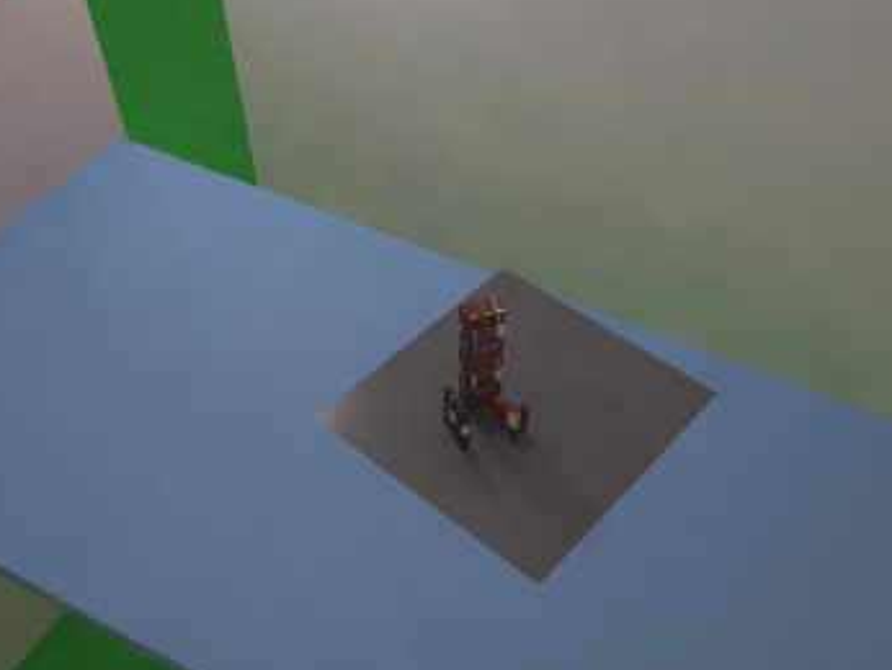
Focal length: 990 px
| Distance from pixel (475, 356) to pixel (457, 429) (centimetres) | 8.5cm |
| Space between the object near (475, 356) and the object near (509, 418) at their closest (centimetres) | 2.2cm |
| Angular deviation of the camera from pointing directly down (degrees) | 44 degrees |
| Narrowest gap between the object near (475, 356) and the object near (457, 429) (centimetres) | 2.1cm |
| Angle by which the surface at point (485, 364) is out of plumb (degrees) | 0 degrees |
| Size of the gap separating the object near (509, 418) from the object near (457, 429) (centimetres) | 3.8cm |
